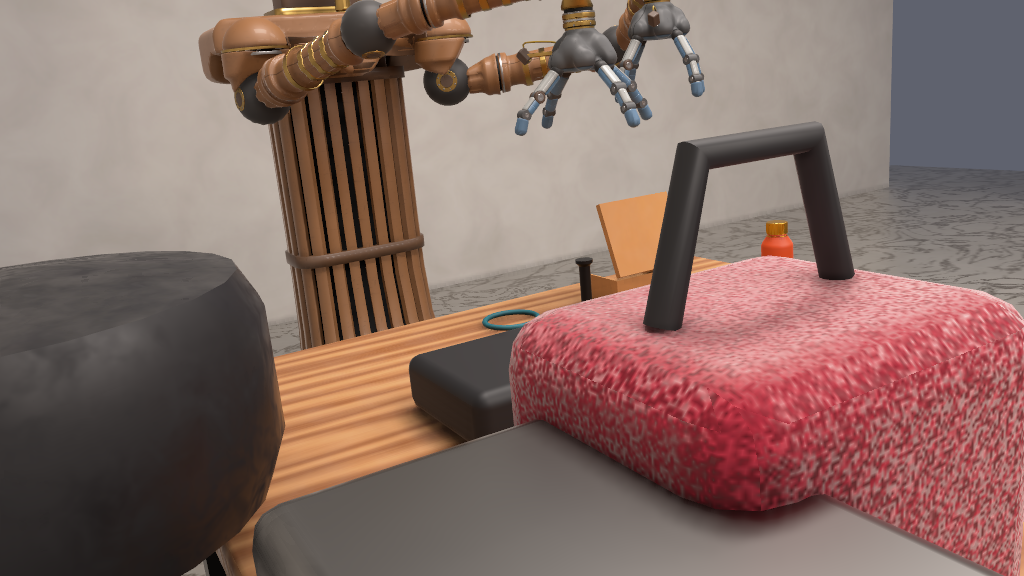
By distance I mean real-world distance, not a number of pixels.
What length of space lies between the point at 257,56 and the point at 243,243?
262.8 cm

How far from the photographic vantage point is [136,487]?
62.4 centimetres

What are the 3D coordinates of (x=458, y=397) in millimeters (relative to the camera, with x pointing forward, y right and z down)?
(1000, -65, 134)

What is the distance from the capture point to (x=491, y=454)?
1.598 ft

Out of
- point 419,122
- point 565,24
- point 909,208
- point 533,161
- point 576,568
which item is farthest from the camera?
point 909,208

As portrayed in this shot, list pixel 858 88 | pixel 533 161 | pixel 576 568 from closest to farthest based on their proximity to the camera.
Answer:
1. pixel 576 568
2. pixel 533 161
3. pixel 858 88

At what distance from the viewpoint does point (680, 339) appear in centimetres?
47.4

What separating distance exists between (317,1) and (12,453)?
173.9cm

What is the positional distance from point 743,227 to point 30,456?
18.698 feet

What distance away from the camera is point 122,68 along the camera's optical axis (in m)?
3.891

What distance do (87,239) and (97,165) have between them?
0.358m

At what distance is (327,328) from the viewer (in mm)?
2190

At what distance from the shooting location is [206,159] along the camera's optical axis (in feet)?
13.618

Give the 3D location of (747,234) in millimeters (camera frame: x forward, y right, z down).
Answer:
(5635, 1620, -368)

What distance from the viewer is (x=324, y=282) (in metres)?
2.174

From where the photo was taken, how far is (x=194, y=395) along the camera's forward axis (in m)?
0.663

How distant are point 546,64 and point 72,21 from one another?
276.3 centimetres

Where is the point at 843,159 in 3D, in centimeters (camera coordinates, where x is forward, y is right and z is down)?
(662.1, 268.0, -103.9)

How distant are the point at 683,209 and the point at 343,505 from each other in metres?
0.256

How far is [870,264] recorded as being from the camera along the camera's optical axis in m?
4.564

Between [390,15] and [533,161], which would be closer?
[390,15]

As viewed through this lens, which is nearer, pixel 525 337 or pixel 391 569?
pixel 391 569

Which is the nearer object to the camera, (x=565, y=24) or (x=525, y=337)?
(x=525, y=337)
